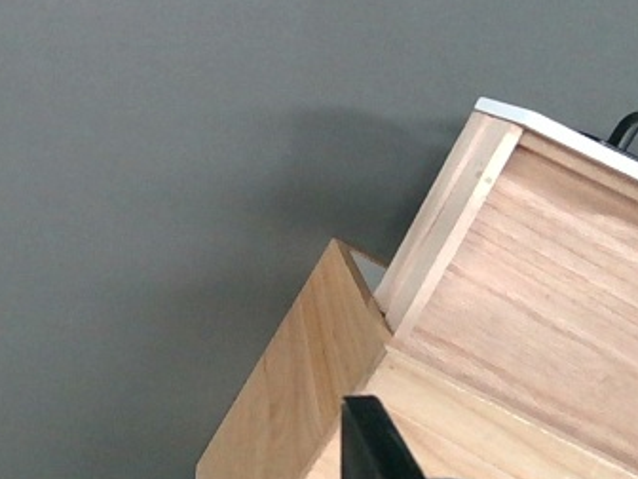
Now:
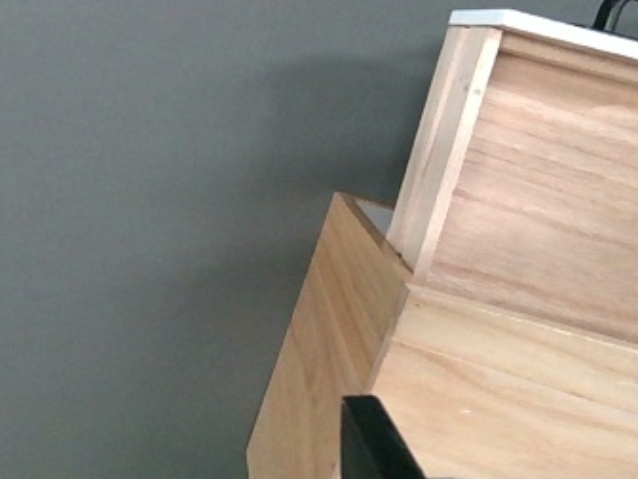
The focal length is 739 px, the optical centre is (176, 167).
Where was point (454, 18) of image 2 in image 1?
[480, 104]
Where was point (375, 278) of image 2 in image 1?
[356, 331]
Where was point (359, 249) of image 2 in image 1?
[346, 299]
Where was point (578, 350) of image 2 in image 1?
[531, 439]
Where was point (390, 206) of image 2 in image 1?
[382, 263]
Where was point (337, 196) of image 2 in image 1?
[333, 243]
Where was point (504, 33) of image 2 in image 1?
[524, 131]
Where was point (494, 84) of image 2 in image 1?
[505, 174]
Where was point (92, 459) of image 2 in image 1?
[48, 442]
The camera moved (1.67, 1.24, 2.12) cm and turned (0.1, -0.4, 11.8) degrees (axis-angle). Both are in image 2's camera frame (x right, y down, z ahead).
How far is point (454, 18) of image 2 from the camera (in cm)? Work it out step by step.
In image 1: (480, 104)
Lens distortion: small
Without the rotation = (480, 104) rotated by (-0.1, 0.4, -11.8) degrees = (467, 44)
Shift in y = 44 - 18 = 26 px
Pixels from centre = 44 - 167 = -123 px
Depth = (focal length * move down - pixels from centre * move ahead) / shift = (739 * 1.24 - (-123) * 2.12) / 26 = (916.36 - (-260.76)) / 26 = 1177.12 / 26 = 45.3 cm
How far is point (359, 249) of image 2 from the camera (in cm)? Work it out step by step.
In image 1: (346, 299)
Lens distortion: small
Without the rotation = (346, 299) rotated by (-0.1, 0.4, -11.8) degrees = (375, 262)
Shift in x = 375 - 359 = 16 px
Pixels from centre = 375 - 176 = 199 px
Depth = (focal length * move right - pixels from centre * move ahead) / shift = (739 * 1.67 - 199 * 2.12) / 16 = (1234.13 - 421.88) / 16 = 812.25 / 16 = 50.8 cm
